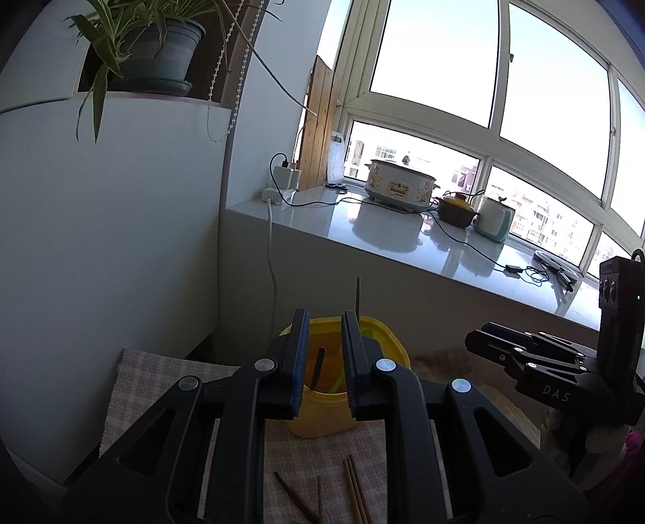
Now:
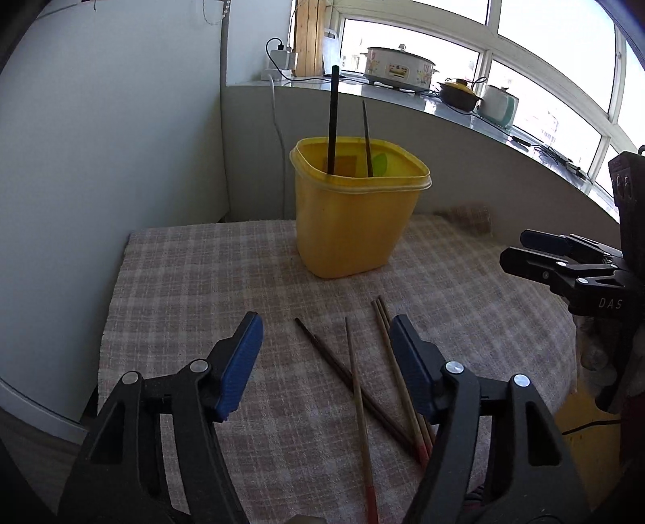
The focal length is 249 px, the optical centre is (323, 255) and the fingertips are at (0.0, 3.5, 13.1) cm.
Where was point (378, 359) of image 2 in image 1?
[343, 507]
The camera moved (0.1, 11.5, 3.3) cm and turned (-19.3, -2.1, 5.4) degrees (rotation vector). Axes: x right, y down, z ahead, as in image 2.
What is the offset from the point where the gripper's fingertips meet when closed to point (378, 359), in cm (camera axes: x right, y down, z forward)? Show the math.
In image 1: (343, 507)
Lens distortion: too large to triangulate
Depth ≈ 22.9 cm
Right of the camera ≈ 5.5 cm
Down from the camera ≈ 10.4 cm
Offset = (right, down, depth) - fingertips = (5.5, 10.4, 22.9) - (0.0, 3.5, 13.1) = (5.5, 6.9, 9.8) cm
Between the fingers? no
